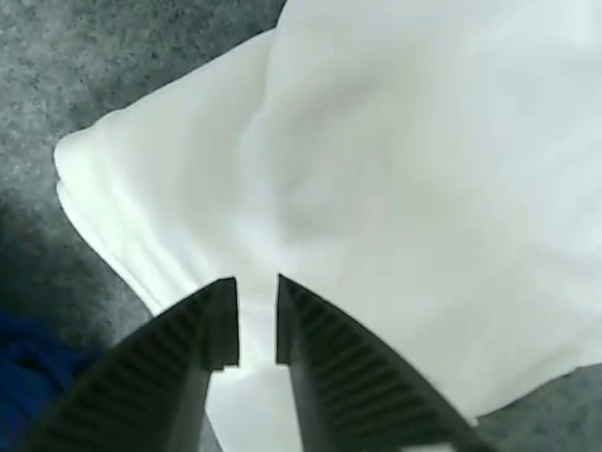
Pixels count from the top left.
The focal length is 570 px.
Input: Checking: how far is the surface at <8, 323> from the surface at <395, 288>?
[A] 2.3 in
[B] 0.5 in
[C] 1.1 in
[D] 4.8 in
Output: [D]
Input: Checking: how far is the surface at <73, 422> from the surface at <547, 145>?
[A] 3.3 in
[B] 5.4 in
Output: [B]
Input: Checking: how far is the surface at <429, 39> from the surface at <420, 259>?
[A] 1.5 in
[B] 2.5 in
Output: [B]
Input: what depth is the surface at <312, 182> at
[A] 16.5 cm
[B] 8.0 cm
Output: [A]
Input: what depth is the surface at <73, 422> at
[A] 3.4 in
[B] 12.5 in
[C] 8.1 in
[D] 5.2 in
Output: [A]
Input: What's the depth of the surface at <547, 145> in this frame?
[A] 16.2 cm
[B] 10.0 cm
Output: [A]
